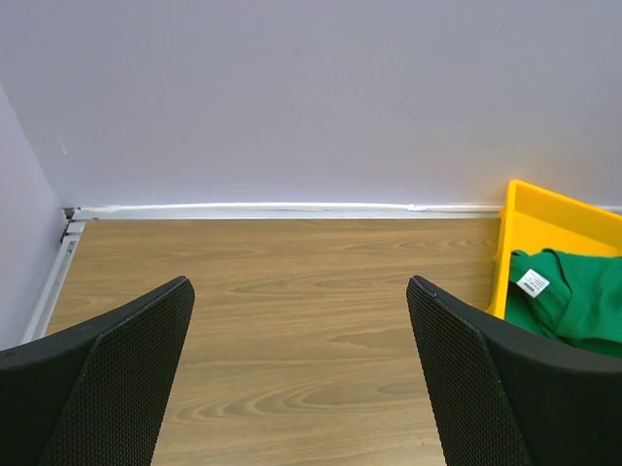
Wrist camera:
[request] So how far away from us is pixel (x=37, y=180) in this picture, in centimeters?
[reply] I'd say 55.6 centimeters.
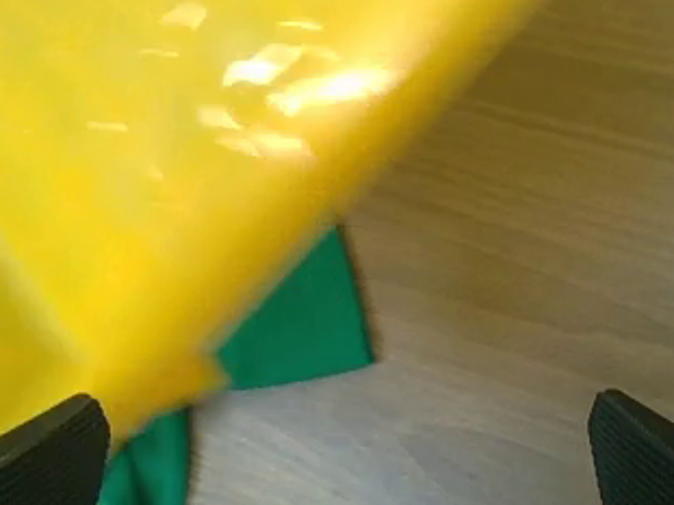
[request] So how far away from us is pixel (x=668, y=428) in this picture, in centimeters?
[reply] I'd say 12.1 centimeters.
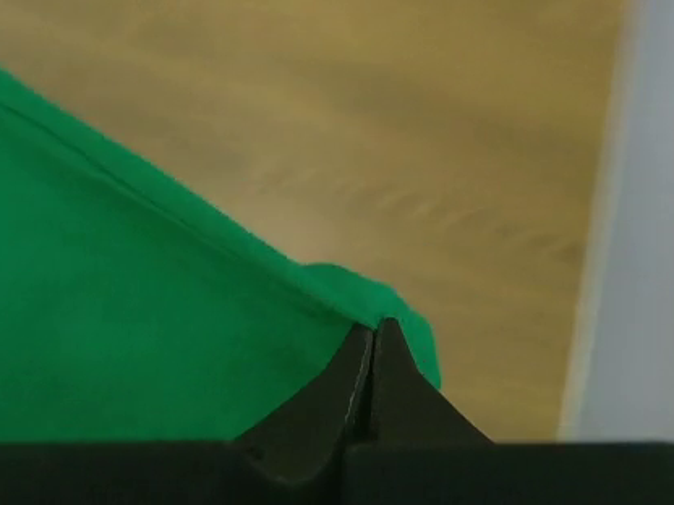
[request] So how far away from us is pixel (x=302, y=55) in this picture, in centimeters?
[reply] I'd say 37.1 centimeters.
